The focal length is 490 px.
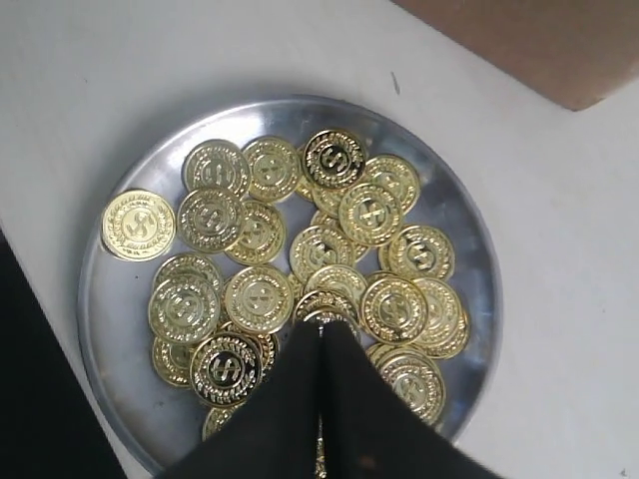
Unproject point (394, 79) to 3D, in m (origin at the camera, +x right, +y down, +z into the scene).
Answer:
(0.044, -0.080, 0.279)

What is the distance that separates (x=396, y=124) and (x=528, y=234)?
94 millimetres

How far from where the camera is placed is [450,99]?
0.921 ft

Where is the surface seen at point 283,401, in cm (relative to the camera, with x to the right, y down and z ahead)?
(-0.6, 2.9, 8.0)

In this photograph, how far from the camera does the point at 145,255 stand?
23.9 centimetres

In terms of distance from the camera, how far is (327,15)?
282 mm

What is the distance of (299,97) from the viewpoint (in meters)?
0.259

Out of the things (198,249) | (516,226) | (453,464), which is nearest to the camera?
(453,464)

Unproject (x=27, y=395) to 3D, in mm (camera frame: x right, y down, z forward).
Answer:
(-135, 81, 230)

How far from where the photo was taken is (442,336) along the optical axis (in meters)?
0.246

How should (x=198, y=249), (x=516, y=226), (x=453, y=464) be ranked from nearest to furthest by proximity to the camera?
(x=453, y=464) < (x=198, y=249) < (x=516, y=226)

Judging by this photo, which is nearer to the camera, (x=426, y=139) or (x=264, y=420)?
(x=264, y=420)

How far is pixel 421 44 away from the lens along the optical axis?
0.285 m

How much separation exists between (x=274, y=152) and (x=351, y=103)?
54mm

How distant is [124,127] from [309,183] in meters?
0.101

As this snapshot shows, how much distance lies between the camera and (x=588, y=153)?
283 millimetres

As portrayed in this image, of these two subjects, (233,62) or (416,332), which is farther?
(233,62)

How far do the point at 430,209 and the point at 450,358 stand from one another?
0.251ft

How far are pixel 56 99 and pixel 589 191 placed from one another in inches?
11.51

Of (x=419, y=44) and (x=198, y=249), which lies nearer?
(x=198, y=249)

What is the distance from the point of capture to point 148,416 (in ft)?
0.748

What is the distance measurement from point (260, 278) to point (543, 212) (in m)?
0.160

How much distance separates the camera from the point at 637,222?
0.277 m
